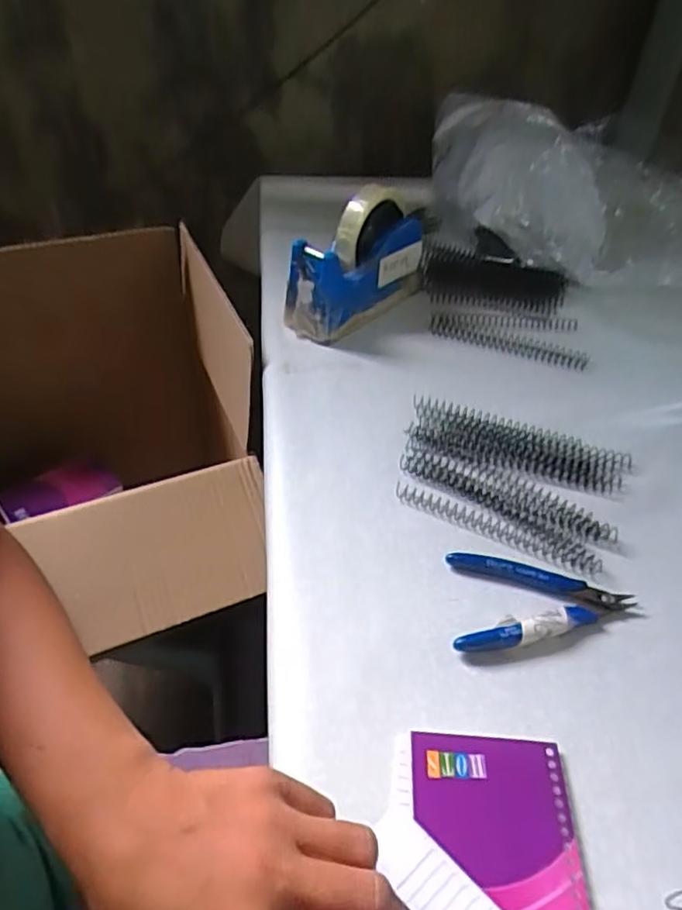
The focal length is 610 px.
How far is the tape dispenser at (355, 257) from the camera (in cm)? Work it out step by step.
Opposite edges: (284, 321), (420, 211)
True size across the view ≈ 17.4 cm
Size in the image = √((420 − 284)² + (321 − 211)²) = 175 px
Depth = focal length × true size / size in the image = 610 × 17.4 / 175 = 60.7 cm
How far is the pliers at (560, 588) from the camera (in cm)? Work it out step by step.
Opposite edges: (446, 557), (636, 605)
True size across the view ≈ 12.5 cm
Size in the image = √((636 − 446)² + (605 − 557)²) = 196 px
Depth = focal length × true size / size in the image = 610 × 12.5 / 196 = 38.9 cm
